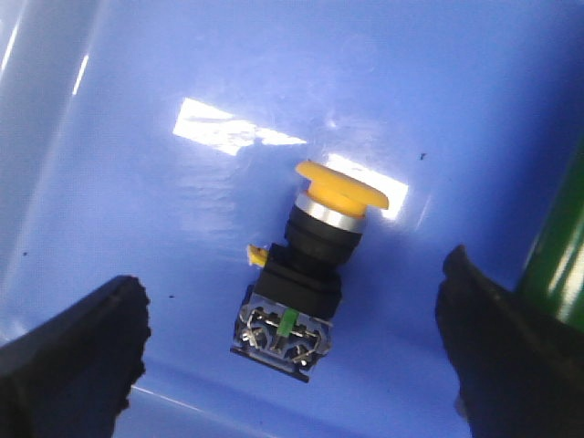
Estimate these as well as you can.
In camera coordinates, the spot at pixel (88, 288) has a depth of 0.196 m.
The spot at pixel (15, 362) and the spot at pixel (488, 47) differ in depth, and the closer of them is the spot at pixel (15, 362).
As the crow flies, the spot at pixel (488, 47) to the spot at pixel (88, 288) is 0.201 m.
